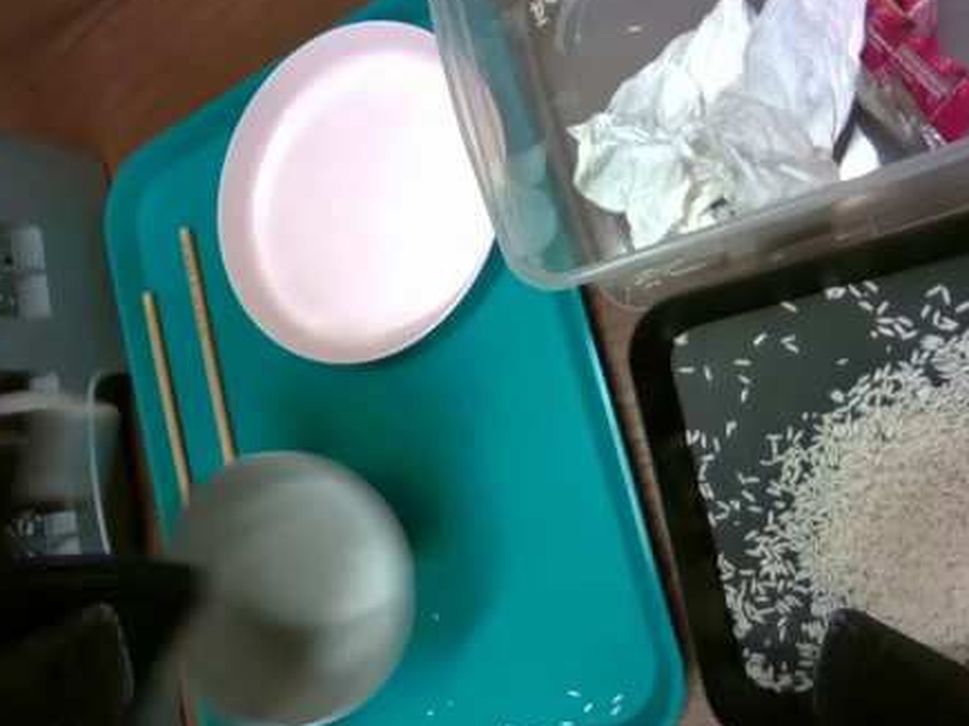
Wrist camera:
Input: Relative move from jaws to the red wrapper at pixel (903, 54)?
A: left by 15.6 cm / down by 7.1 cm / forward by 21.5 cm B: left by 15.6 cm / up by 7.1 cm / forward by 21.5 cm C: right by 15.6 cm / up by 7.1 cm / forward by 21.5 cm D: right by 15.6 cm / down by 7.1 cm / forward by 21.5 cm
Output: C
Input: Does the low sweep could scatter rice at pixel (878, 497) lie on the left-hand or right-hand side of the gripper?
A: left B: right
Output: B
Input: Compute the lateral displacement of the plate at pixel (353, 219) from the center of the fingertips.
A: right by 6.7 cm B: left by 6.7 cm
Output: B
Input: how far left or right do the fingers have to go to be in line with the paper at pixel (709, 141)
A: right by 9.6 cm B: left by 9.6 cm
Output: A
Input: How far are the fingers' ends from the chopstick at pixel (186, 232)?
A: 130.2 cm B: 43.7 cm C: 90.5 cm D: 62.9 cm
Output: B
Input: How far away from the viewer does the plate at pixel (353, 219) sit?
A: 58.5 cm B: 40.9 cm C: 28.6 cm D: 20.0 cm
Output: B
